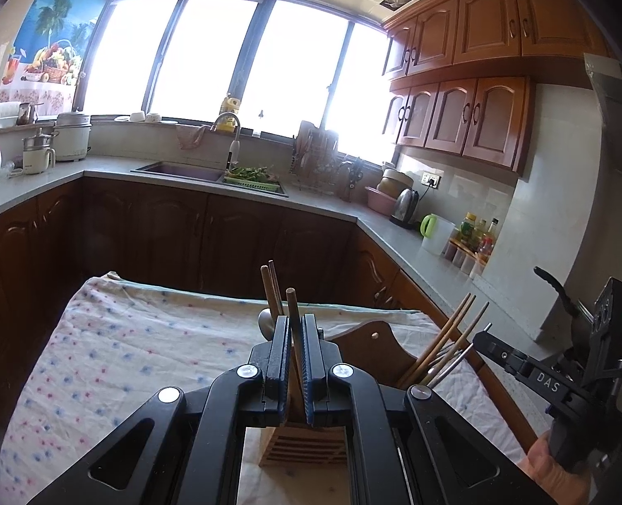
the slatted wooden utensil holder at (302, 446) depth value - 0.2 m.
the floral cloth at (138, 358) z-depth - 0.3 m.
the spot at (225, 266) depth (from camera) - 1.2 m.
